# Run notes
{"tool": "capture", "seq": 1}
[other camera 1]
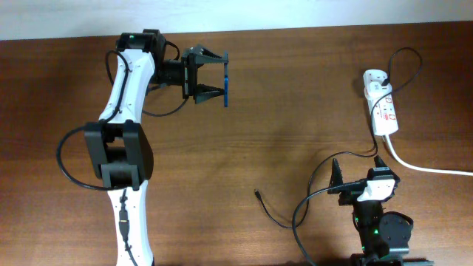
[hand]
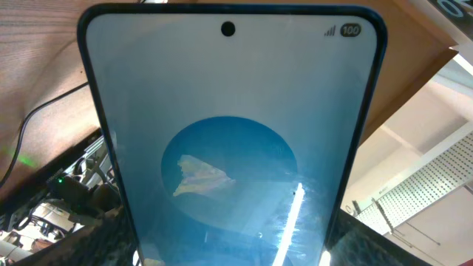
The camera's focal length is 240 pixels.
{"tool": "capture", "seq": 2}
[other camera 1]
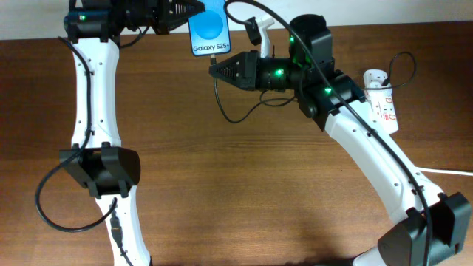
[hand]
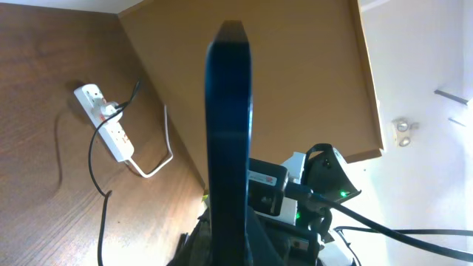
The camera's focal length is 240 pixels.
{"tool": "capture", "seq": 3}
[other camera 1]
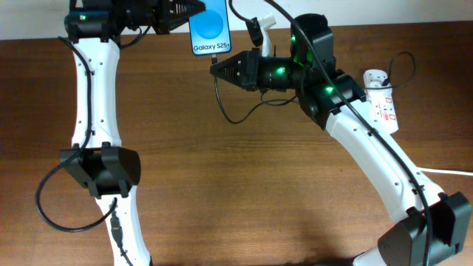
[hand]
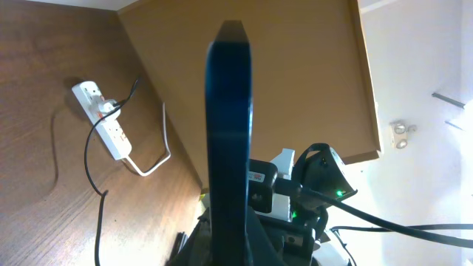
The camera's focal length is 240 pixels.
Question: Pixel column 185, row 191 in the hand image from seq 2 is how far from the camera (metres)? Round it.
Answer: 0.9 metres

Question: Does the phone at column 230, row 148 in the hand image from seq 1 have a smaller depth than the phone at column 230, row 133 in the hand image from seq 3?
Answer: nope

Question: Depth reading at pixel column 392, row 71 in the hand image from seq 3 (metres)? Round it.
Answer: 2.5 metres

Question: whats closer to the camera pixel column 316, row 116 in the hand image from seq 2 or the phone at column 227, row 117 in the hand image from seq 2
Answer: the phone at column 227, row 117 in the hand image from seq 2

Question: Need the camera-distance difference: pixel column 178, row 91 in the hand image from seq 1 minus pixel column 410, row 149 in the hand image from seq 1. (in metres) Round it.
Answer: -2.5 metres

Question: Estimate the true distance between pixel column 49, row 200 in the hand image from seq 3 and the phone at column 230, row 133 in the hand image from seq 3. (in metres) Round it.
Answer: 0.5 metres

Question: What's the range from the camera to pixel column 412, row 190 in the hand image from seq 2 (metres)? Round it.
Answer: 2.9 metres

